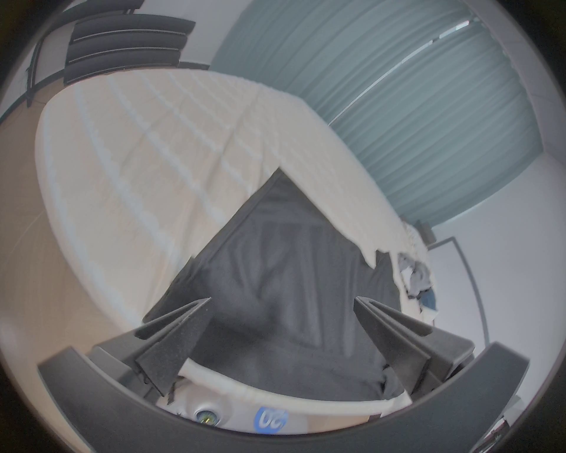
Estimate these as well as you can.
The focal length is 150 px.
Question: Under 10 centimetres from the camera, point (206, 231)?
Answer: no

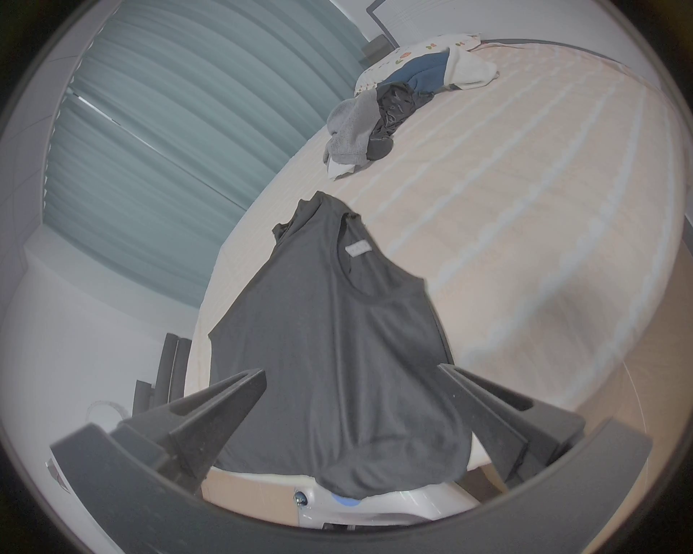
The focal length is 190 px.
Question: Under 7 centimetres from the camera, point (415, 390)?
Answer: no

